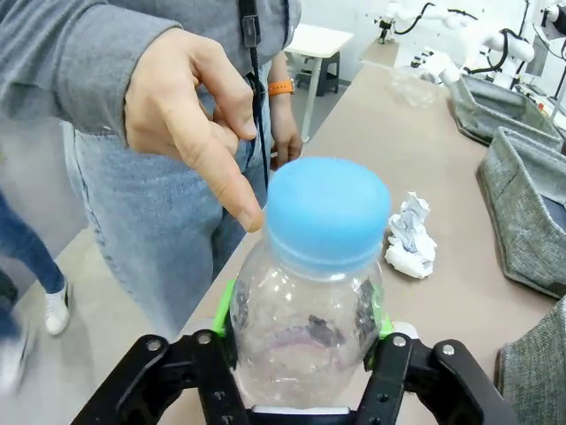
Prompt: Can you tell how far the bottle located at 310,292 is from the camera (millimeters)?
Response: 93 millimeters.

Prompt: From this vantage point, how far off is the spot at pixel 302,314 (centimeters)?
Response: 9.5 centimeters.

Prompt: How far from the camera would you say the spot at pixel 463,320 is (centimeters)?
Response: 26.3 centimeters.

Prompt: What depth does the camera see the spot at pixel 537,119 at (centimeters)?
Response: 54.8 centimeters.

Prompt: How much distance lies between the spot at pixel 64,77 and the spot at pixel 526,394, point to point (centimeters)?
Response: 43.6 centimeters.

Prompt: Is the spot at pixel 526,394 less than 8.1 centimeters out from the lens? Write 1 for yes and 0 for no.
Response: 0

